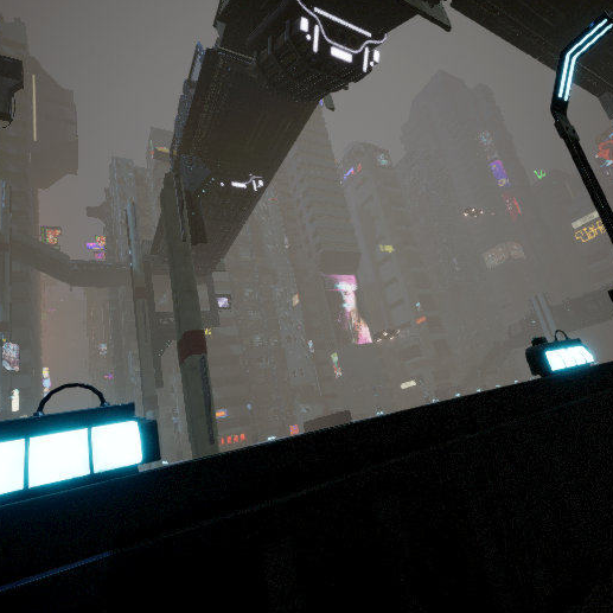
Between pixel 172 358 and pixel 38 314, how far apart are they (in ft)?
75.4

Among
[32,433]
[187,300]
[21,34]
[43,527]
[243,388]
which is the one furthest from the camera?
[21,34]

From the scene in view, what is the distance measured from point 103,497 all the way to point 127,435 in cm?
34

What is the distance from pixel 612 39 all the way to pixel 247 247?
193 feet

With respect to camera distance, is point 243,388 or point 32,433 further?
point 243,388

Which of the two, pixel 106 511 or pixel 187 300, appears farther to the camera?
pixel 187 300

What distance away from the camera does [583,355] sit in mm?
5092

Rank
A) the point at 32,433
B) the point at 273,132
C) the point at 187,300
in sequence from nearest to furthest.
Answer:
the point at 32,433, the point at 187,300, the point at 273,132

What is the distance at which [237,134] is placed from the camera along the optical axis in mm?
19995

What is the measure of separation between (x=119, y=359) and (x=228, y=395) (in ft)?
50.2

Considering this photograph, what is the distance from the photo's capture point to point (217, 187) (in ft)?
73.0

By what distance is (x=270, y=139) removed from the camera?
20731mm

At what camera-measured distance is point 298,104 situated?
62.2 ft

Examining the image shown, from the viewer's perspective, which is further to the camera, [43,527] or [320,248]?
[320,248]

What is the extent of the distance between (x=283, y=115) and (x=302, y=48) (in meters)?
6.78

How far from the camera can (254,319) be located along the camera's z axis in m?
64.2

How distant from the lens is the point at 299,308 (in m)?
69.2

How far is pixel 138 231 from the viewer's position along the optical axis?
33.7 m

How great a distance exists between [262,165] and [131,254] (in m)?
17.5

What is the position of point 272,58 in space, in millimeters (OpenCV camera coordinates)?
(-1196, -8920, 14116)

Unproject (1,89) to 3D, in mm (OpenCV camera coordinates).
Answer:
(-13520, -9636, 18004)

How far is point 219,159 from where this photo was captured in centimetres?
2142

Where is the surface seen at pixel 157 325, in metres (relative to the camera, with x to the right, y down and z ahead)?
(-12.41, 1.64, 32.40)
